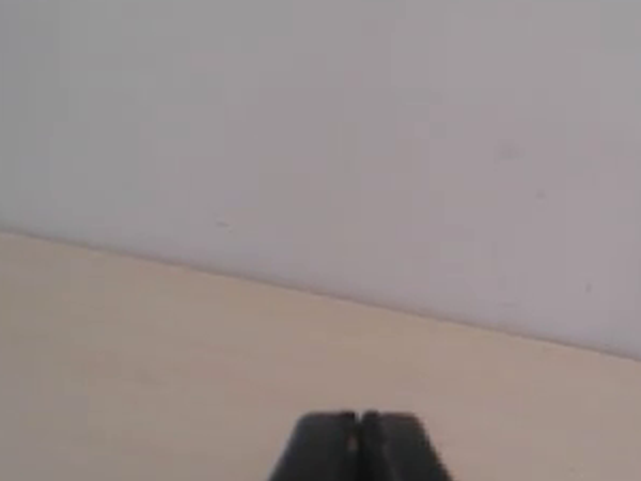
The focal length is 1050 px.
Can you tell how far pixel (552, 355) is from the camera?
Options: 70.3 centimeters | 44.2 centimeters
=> 70.3 centimeters
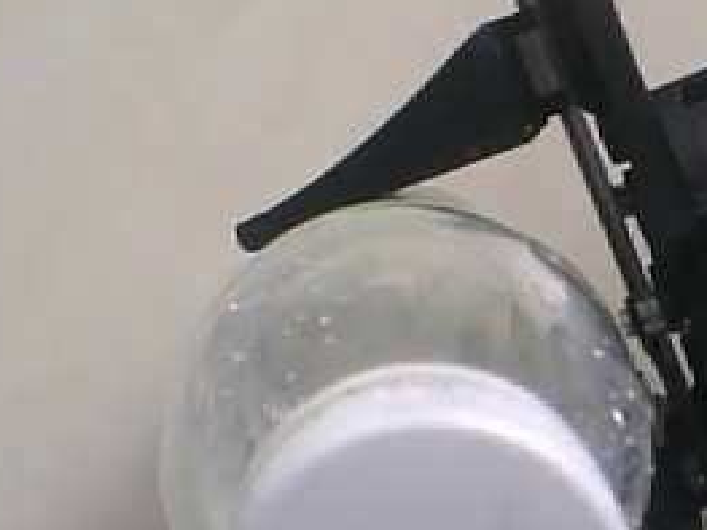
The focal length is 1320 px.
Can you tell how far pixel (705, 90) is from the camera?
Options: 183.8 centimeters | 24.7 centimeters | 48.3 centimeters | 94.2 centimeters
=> 24.7 centimeters
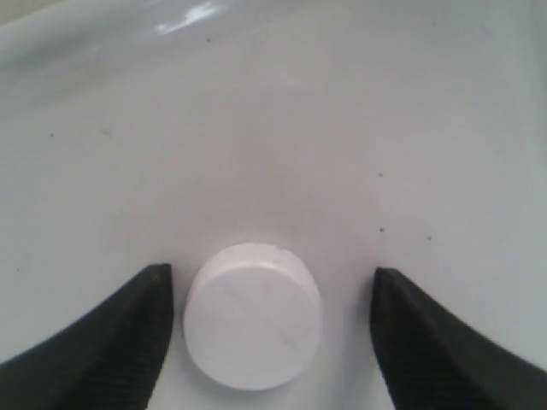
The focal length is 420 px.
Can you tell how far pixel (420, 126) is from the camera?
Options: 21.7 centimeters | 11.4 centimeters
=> 11.4 centimeters
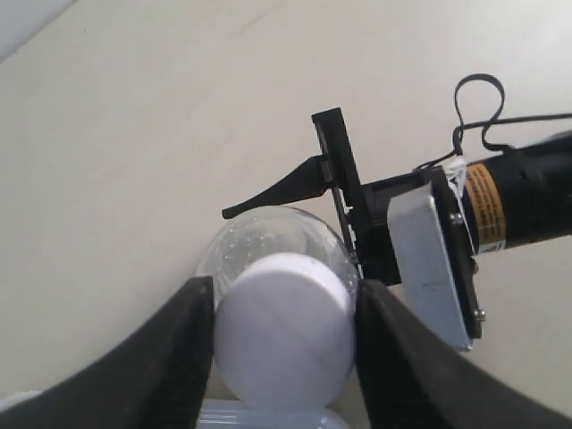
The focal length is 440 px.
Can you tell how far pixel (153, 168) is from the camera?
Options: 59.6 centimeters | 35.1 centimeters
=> 35.1 centimeters
